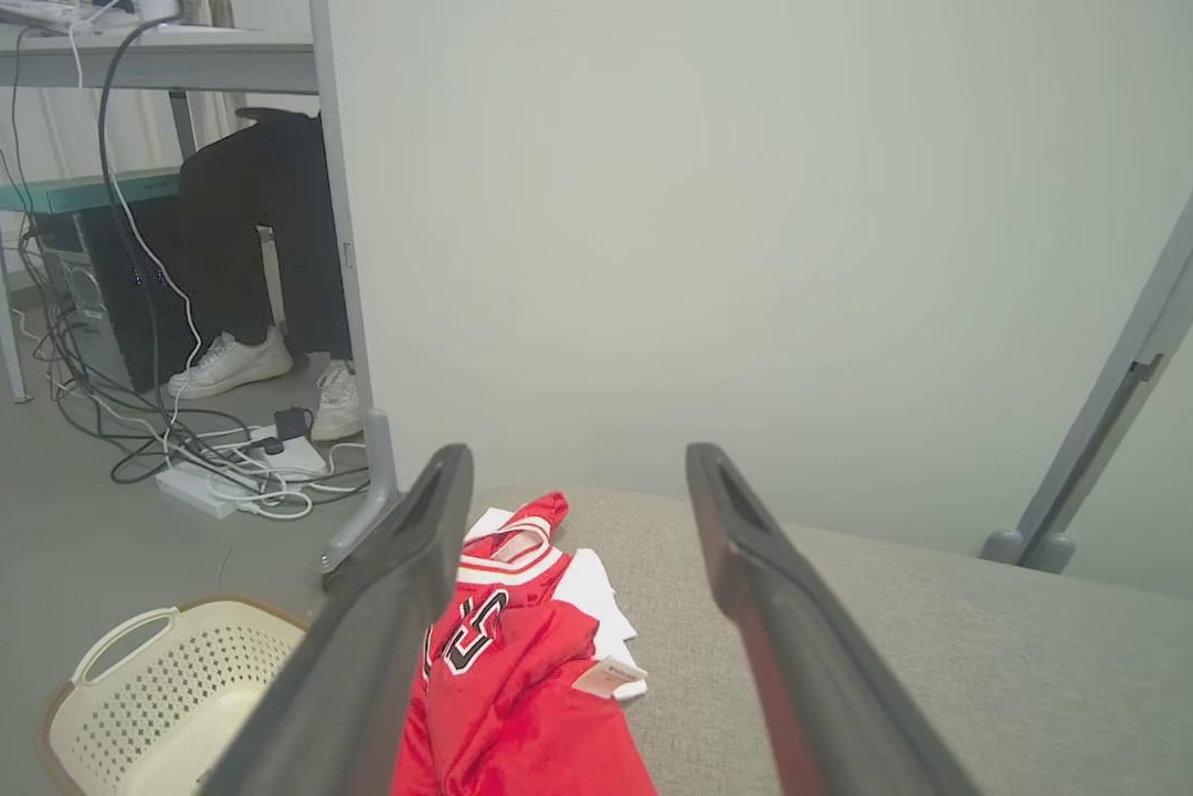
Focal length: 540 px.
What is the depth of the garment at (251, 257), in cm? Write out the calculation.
True size ~ 50.8 cm
Edges: (235, 133), (263, 339)
Apparent size = sqrt((263 - 235)**2 + (339 - 133)**2) = 208 px
Distance from the camera = focal length * true size / apparent size = 540 * 50.8 / 208 = 131.9 cm
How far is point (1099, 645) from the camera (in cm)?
37.7
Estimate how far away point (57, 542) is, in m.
0.946
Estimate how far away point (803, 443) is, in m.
0.740
